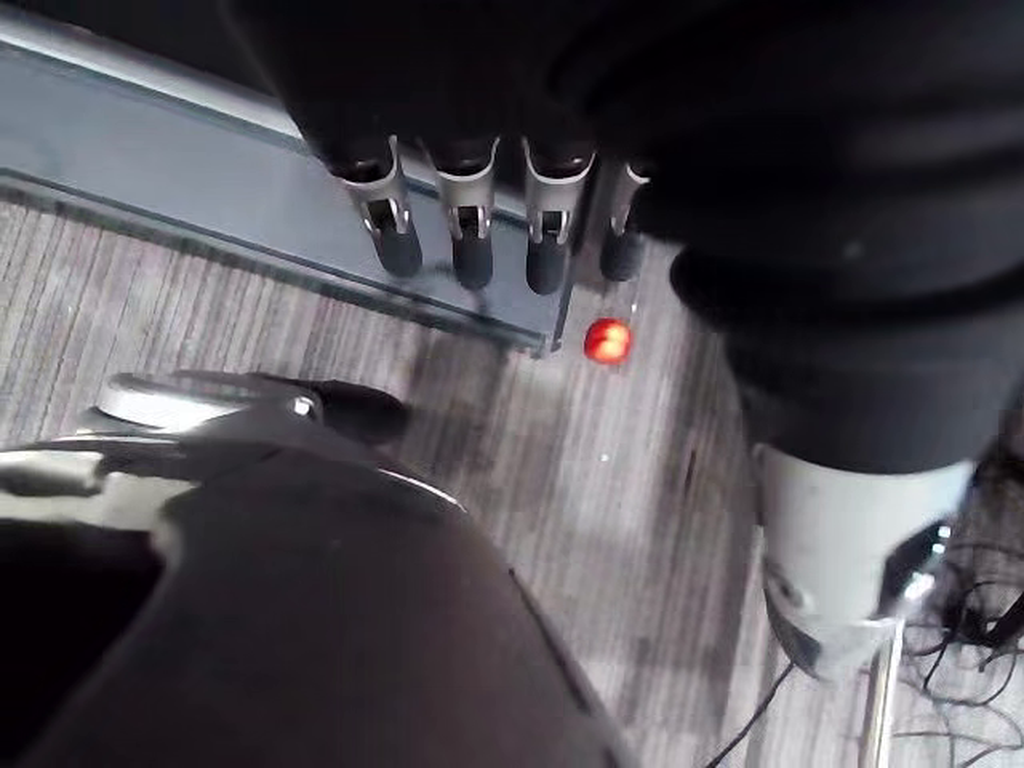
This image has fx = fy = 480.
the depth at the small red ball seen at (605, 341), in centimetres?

Roughly 54.6 cm from the viewpoint.

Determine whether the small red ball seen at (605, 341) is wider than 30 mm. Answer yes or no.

Yes

